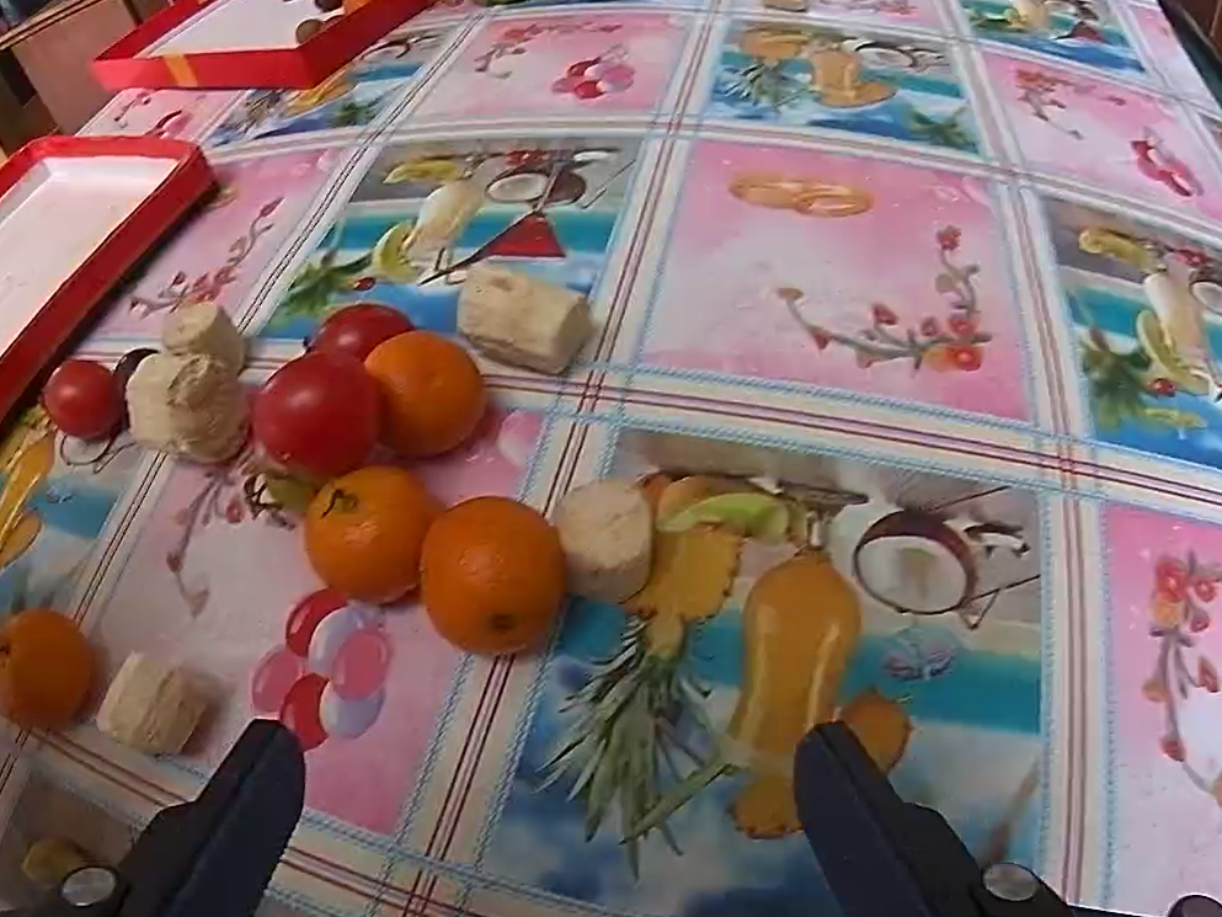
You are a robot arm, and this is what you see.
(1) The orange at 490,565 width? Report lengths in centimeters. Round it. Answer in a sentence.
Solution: I'd estimate 3 centimeters.
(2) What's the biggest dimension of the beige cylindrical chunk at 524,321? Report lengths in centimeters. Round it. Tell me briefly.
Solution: close to 4 centimeters
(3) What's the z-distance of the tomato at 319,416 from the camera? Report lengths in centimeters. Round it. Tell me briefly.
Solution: Close to 18 centimeters.
